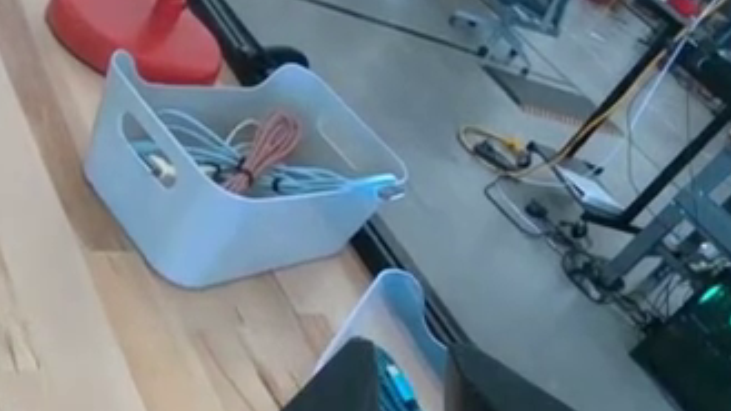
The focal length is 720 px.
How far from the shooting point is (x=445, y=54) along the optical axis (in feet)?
15.96

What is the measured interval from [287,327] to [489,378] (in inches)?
14.84

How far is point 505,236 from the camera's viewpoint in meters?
3.17

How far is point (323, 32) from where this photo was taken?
395.8cm

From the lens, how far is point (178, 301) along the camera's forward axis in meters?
0.42

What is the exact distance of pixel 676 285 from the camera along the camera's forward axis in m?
3.20

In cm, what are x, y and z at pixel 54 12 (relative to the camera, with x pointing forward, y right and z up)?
(57.9, -24.9, 15.4)

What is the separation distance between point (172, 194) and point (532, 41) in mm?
5403

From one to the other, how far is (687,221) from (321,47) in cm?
192.7

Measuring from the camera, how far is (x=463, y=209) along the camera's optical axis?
3.15 meters

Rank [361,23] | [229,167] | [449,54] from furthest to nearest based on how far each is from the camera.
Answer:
[449,54]
[361,23]
[229,167]

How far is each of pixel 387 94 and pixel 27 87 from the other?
3.31 meters

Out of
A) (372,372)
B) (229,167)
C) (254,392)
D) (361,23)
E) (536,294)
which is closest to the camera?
(372,372)

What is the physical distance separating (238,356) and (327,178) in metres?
0.15

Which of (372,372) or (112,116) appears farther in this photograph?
(112,116)

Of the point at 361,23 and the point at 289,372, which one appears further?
the point at 361,23

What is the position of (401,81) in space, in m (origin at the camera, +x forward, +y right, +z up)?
(4.019, 0.189, 0.673)

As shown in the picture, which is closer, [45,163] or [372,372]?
[372,372]

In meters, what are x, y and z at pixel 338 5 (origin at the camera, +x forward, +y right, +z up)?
(4.459, -0.167, 1.203)

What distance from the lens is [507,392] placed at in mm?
87

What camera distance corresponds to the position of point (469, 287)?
2656mm

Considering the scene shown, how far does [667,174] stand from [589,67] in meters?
1.95

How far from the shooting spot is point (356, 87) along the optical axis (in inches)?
140.96
